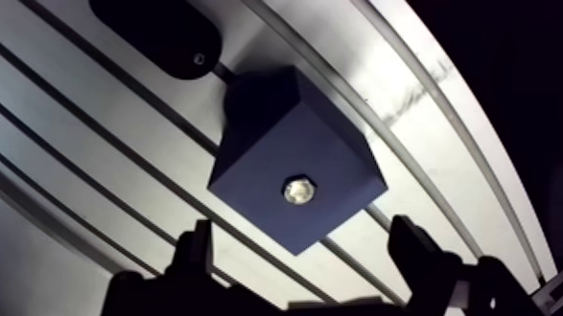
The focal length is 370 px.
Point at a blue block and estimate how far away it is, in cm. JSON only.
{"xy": [290, 136], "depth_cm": 18.7}
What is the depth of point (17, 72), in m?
0.251
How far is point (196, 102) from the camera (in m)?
0.257
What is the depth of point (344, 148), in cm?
18.9
